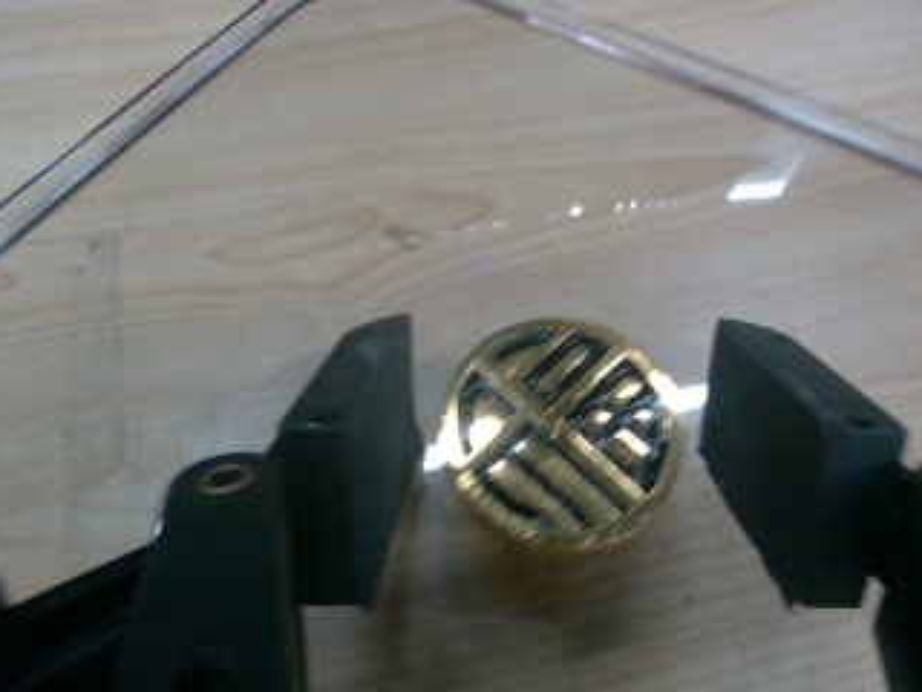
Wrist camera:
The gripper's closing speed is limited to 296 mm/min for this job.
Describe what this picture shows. A dark two-jawed gripper is open around a round gold-coloured object with a raised pattern, above a light wood-grain surface with clear-edged strips at the top.
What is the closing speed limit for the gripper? 296 mm/min
What's the actual width across the round brass knob at (563, 433)? (in meters) Leave out the unit. 0.031
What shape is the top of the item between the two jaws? It is round.
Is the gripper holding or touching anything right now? No, its jaws are open with a gap on each side and don't appear to be touching anything.
depth of the round brass knob at (563, 433)
(in meters) Leave out the unit. 0.083
